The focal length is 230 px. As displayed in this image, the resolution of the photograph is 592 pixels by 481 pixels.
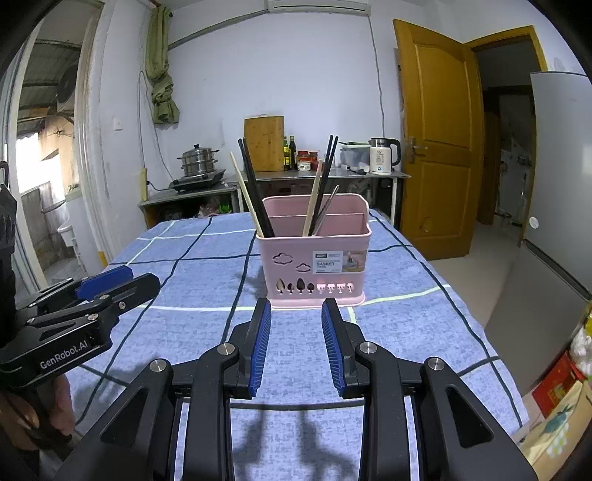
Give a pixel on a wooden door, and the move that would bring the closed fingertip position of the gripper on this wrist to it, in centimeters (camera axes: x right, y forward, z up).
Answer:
[437, 141], offset (101.7, 112.9, 80.6)

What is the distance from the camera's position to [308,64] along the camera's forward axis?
4.401 feet

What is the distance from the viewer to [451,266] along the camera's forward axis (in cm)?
155.6

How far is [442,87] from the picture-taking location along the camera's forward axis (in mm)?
1066

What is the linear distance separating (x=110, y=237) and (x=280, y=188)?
1.26 m

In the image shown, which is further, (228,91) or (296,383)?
(228,91)

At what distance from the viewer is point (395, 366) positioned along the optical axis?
0.07 metres

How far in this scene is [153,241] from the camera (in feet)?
1.91

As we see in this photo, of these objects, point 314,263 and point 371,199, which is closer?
point 314,263

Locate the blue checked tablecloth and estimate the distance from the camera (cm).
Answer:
(185, 259), 46.1 cm

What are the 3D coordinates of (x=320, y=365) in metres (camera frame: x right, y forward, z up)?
(0.029, 0.225, -0.127)

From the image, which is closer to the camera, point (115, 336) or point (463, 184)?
point (115, 336)

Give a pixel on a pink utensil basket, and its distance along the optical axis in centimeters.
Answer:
(315, 259), 28.6 centimeters

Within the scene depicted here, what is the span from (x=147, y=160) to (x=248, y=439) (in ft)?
5.87

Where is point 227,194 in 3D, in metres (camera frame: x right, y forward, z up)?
(-0.422, 1.368, 0.342)

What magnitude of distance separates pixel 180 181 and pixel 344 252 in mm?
1410

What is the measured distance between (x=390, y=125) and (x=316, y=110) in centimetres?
61.8

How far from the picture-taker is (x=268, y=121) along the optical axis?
1515mm

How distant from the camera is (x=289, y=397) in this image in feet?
0.62

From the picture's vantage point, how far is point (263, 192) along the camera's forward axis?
5.408 feet
